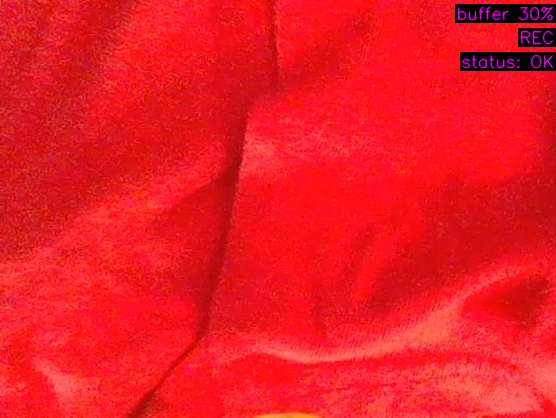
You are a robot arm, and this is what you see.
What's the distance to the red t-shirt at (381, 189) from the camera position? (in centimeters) 11.5
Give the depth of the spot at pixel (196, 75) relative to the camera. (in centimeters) 10.5
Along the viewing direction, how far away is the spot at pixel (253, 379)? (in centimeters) 12.1
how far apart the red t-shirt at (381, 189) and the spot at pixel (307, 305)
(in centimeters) 3.0
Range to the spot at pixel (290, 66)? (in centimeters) 10.6
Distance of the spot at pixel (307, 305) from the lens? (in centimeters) 11.6
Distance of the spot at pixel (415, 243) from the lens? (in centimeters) 11.7
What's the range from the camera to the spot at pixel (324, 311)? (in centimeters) 11.6
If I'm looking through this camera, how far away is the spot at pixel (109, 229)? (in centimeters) 10.8
